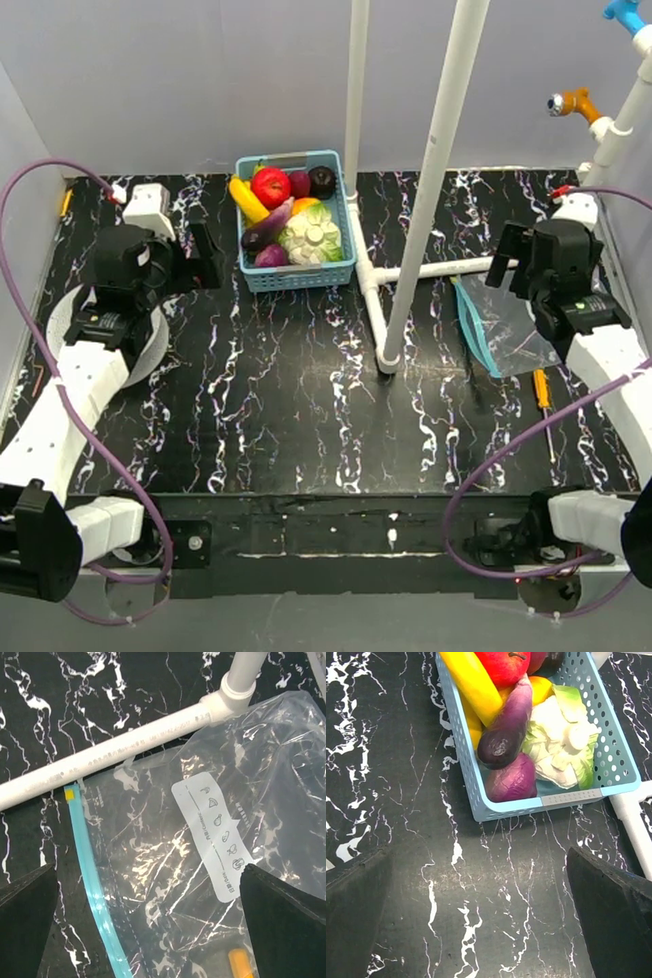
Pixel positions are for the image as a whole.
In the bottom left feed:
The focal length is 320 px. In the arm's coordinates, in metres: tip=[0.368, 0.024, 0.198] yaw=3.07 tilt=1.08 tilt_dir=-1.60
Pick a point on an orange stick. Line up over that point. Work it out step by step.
Orange stick: pixel (242, 973)
Going straight down, the gripper lands at: (162, 883)
Gap right in the picture ≈ 0.075 m
Gap up in the picture ≈ -0.086 m
Picture right, in the arm's axes = (cos(yaw), sin(yaw)) = (cos(3.07), sin(3.07)) = (-0.997, 0.072)
Picture up, in the arm's axes = (-sin(yaw), cos(yaw)) = (-0.072, -0.997)
Move = gap right · picture right + gap up · picture up = 0.075 · (-0.997, 0.072) + (-0.086) · (-0.072, -0.997) = (-0.069, 0.091) m
Target = tip + move = (0.368, 0.024) + (-0.069, 0.091) = (0.299, 0.115) m
Distance to move = √((-0.069)² + 0.091²) = 0.114 m
Lined up before moving (within 0.02 m)? 0.114 ≥ 0.02, so no
